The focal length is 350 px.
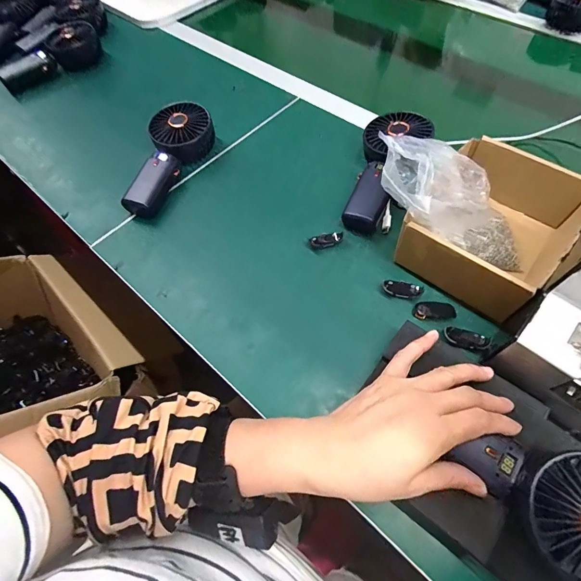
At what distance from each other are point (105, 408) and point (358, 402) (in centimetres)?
20.2

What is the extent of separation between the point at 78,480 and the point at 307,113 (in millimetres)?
566

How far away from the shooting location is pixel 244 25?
906 mm

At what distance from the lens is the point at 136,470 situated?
255 mm

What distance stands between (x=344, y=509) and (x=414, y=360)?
60.5 cm

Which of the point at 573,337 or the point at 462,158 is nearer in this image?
the point at 573,337

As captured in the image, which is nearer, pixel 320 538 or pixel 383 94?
pixel 320 538

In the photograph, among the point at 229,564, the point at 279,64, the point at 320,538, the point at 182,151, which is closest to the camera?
the point at 229,564

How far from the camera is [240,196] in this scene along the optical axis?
0.480 metres

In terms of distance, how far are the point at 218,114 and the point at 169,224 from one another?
0.307 metres

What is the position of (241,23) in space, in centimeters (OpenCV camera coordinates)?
(-12.7, -68.4, 89.5)

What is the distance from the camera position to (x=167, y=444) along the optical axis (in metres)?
0.259

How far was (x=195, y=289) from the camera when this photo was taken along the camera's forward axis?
16.24 inches

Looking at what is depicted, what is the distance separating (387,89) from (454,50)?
0.469m

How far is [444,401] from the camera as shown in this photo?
10.33 inches

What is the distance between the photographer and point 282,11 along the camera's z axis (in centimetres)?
93.2

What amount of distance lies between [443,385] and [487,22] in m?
0.932

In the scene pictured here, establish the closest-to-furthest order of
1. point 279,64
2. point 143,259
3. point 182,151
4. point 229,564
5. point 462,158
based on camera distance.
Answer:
point 229,564, point 462,158, point 143,259, point 182,151, point 279,64

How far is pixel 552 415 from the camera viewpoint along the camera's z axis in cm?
29.6

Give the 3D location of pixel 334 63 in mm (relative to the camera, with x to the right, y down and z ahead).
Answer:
(143, -727, 1118)

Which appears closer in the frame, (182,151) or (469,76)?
(182,151)

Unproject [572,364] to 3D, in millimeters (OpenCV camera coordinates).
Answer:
(214, 56, 265)

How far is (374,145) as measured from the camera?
45.8cm
